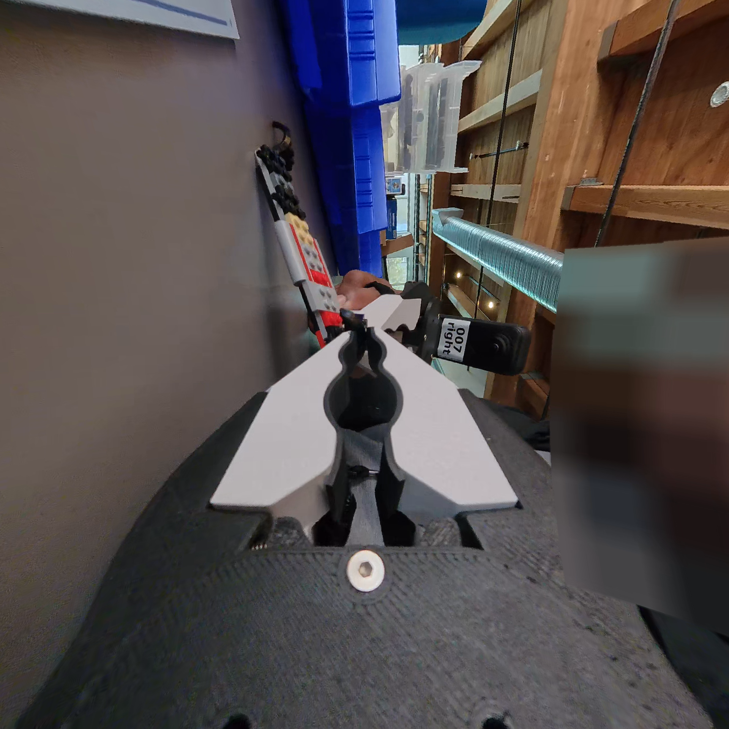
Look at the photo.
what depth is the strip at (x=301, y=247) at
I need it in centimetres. Roughly 15.6 cm from the viewpoint.
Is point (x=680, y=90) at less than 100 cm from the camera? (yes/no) No
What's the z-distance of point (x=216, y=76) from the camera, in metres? 0.125 m or so.
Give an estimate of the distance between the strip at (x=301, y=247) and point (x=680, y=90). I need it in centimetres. My estimate is 391.6 cm.
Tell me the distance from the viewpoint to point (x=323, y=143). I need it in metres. Point (x=323, y=143) sits about 0.354 m away.
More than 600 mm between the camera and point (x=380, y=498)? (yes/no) No
